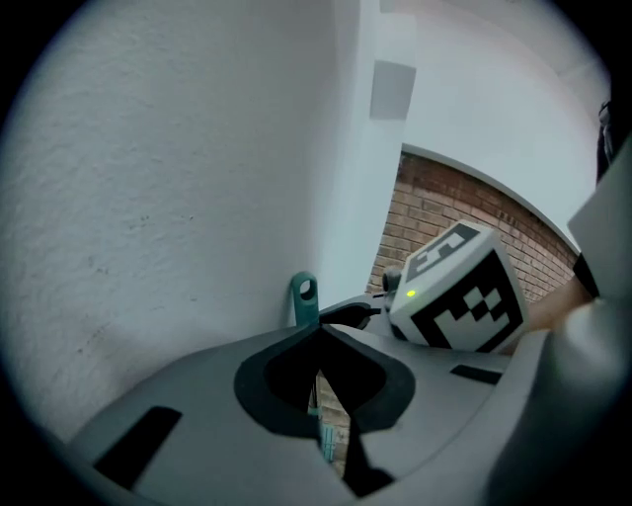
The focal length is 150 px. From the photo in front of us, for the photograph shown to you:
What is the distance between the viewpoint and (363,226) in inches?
22.09

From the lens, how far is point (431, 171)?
58.5cm

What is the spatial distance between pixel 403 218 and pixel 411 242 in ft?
0.43

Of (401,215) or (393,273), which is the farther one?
(401,215)

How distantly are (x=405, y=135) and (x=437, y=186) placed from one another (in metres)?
0.31

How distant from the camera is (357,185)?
528 mm

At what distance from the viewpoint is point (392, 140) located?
1.505 feet

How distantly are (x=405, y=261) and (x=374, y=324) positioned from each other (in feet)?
2.44

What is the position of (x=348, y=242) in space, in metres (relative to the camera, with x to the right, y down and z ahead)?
(0.125, -0.036, 0.587)

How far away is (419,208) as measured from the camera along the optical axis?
648 millimetres

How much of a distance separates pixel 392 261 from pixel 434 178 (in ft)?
1.59

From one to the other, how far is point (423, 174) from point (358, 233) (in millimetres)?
482

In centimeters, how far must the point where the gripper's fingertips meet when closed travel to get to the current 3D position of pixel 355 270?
52.1

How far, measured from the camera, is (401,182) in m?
0.64

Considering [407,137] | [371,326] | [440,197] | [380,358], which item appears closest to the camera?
[380,358]

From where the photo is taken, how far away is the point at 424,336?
0.06 metres

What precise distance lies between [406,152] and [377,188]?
1.121 ft

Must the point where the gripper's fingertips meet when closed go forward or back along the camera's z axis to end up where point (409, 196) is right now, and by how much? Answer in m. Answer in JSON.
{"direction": "forward", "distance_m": 0.539}

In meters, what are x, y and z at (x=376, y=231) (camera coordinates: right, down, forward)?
(0.234, -0.078, 0.556)

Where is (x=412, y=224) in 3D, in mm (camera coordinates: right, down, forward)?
(484, -136, 676)

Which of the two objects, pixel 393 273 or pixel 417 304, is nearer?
pixel 417 304

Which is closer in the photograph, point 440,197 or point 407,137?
point 407,137

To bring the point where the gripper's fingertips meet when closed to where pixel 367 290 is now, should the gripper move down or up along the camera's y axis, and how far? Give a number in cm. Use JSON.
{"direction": "down", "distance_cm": 16.7}

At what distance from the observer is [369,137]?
0.47 metres

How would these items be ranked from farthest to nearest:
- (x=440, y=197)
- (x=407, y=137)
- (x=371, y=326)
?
1. (x=440, y=197)
2. (x=407, y=137)
3. (x=371, y=326)

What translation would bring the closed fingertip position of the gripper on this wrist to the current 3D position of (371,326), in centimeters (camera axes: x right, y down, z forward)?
(3.7, 0.8, 0.1)

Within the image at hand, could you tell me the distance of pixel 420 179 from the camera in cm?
61.2
